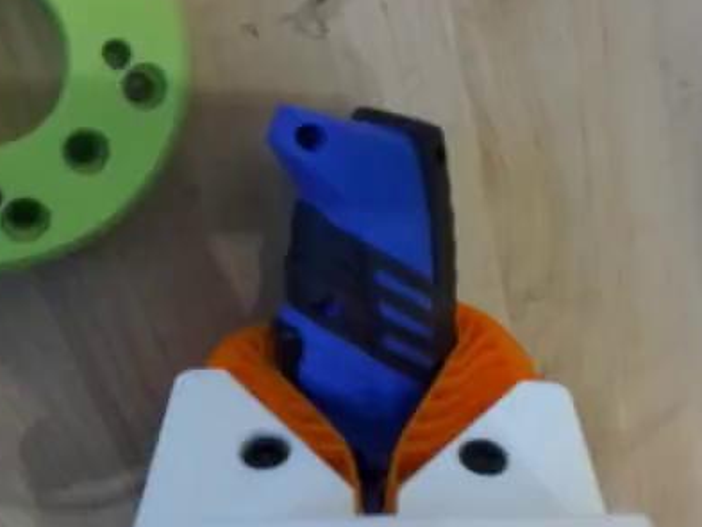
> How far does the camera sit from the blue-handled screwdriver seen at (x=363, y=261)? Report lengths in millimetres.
162mm
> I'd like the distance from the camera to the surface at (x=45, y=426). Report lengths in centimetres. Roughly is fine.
17cm
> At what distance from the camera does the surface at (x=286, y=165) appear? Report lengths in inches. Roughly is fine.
6in
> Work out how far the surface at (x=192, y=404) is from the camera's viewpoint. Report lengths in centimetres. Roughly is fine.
15cm
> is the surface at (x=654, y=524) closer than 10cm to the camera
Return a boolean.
False
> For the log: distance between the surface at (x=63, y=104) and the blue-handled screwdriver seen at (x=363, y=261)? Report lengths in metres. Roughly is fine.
0.08m
